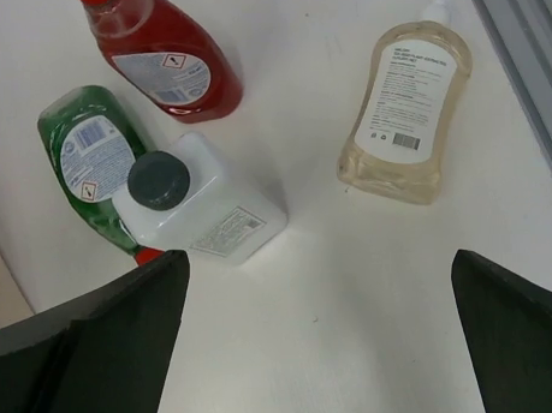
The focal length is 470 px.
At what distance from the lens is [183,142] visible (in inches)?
12.18

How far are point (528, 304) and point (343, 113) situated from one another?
38.2 centimetres

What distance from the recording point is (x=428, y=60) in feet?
1.297

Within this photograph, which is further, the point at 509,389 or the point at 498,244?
the point at 498,244

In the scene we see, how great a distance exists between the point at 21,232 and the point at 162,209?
1.012ft

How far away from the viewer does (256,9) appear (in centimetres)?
51.4

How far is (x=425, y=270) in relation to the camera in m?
0.404

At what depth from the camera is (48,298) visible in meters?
0.501

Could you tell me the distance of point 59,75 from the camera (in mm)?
567

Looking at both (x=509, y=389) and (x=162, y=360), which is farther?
(x=162, y=360)

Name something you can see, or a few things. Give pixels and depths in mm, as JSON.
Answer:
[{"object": "white bottle", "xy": [205, 209], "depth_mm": 316}]

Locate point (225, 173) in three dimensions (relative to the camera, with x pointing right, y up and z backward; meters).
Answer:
(-0.031, 0.021, -0.304)

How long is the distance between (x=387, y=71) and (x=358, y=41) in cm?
8.3

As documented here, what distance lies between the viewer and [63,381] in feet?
0.280

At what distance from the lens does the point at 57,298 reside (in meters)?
0.498

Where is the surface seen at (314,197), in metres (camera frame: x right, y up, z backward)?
(0.037, 0.009, -0.446)

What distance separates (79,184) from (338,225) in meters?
0.250

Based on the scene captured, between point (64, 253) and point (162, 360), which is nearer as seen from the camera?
point (162, 360)
